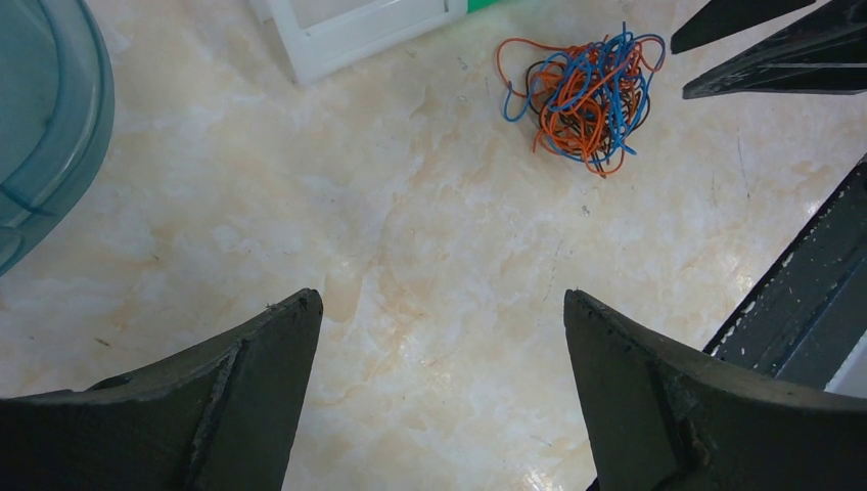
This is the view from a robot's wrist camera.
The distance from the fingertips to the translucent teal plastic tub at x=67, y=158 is 6.6 inches.
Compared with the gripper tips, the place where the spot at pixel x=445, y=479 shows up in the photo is lower.
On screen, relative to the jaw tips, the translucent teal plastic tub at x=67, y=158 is higher.
